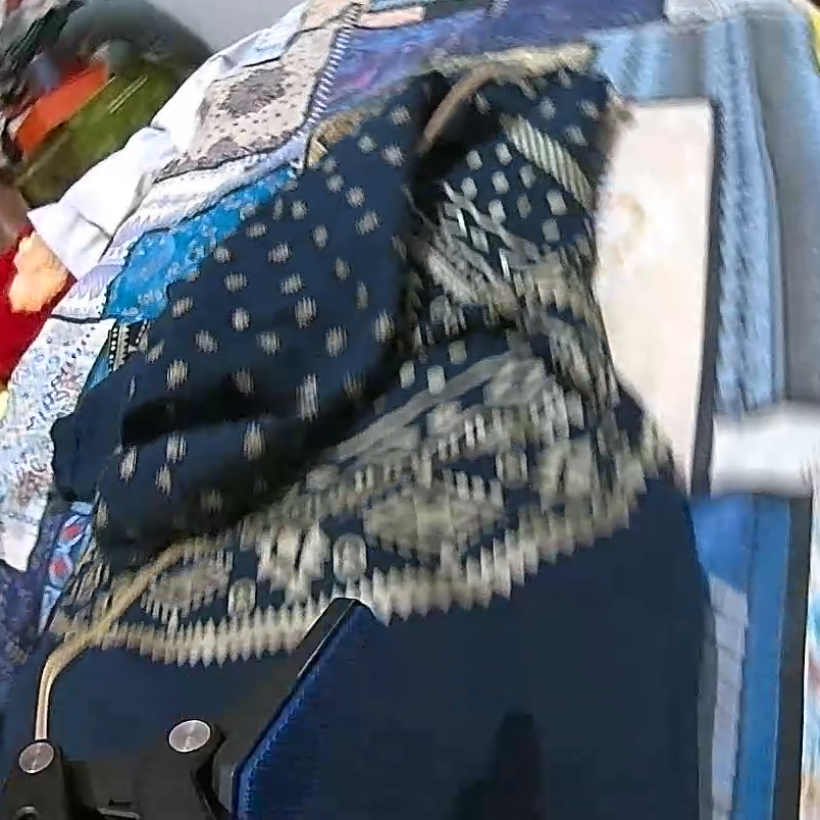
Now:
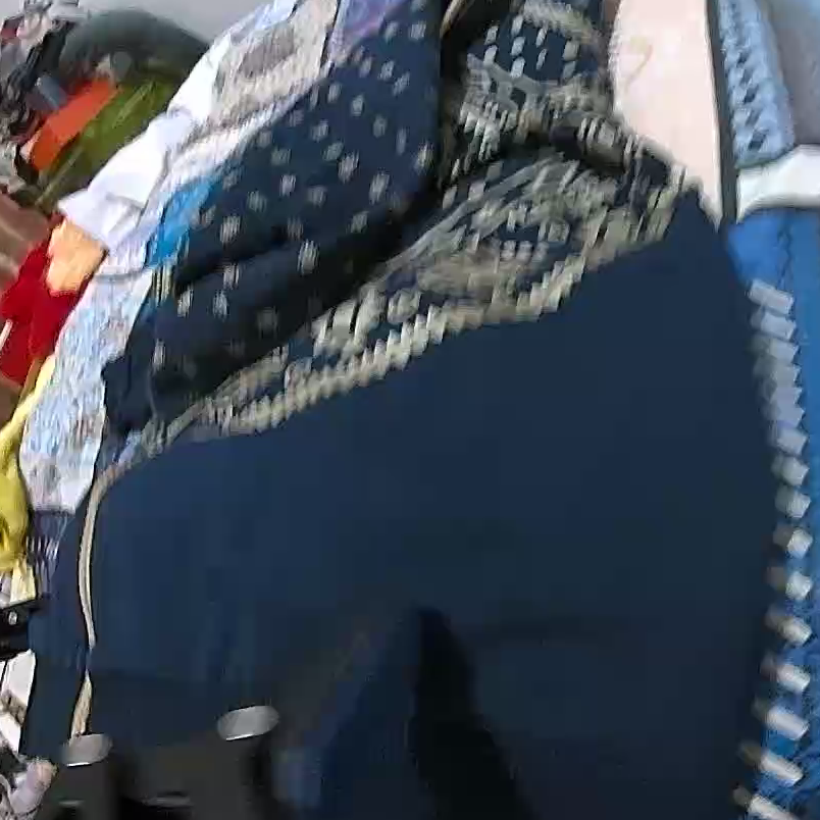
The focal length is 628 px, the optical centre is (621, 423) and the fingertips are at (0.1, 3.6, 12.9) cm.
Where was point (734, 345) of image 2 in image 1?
[681, 674]
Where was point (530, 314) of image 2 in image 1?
[480, 596]
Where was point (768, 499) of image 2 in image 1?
out of view
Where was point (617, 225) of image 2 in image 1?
[579, 472]
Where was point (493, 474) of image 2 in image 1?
[437, 792]
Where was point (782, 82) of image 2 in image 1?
[780, 299]
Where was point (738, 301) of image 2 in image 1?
[694, 613]
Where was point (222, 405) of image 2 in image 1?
[168, 601]
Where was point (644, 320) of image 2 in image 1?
[594, 632]
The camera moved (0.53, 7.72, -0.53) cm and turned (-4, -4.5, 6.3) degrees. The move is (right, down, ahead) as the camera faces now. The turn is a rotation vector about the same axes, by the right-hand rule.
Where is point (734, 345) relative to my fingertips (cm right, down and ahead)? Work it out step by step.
In image 1: (681, 674)
Lens distortion: small
With the camera's turn undone = (681, 674) rotated by (4, 4.5, -6.3) degrees = (754, 617)
Disparity in y = 617 − 345 = 272 px
Pixels from centre = 617 − 423 = 194 px
Depth = (focal length × move down − pixels from centre × move ahead) ÷ disparity = (628 × 7.72 − 194 × (-0.53)) ÷ 272 = (4848.16 − (-102.82)) ÷ 272 = 4950.98 ÷ 272 = 18.2 cm
Right of the camera = (x − centre x) × depth ÷ focal length = (734 − 621) × 18.2 ÷ 628 = 3.3 cm
Down from the camera = (y − centre y) × depth ÷ focal length = (345 − 423) × 18.2 ÷ 628 = -2.3 cm
From the fingertips = (right, down, depth) − fingertips = (3.3, -2.3, 18.2) − (0.1, 3.6, 12.9) = (3.2, -5.9, 5.3) cm
Would the fingertips close on that exact spot? no
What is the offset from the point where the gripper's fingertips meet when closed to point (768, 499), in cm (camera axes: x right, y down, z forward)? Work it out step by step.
In image 1: out of view, so can't triangulate
Depth ≈ 14.5 cm
Right of the camera = (x − centre x) × depth ÷ focal length = (768 − 621) × 14.5 ÷ 628 = 3.4 cm
Down from the camera = (y − centre y) × depth ÷ focal length = (499 − 423) × 14.5 ÷ 628 = 1.8 cm
From the fingertips = (right, down, depth) − fingertips = (3.4, 1.8, 14.5) − (0.1, 3.6, 12.9) = (3.3, -1.8, 1.6) cm
Would the fingertips close on that exact spot? no
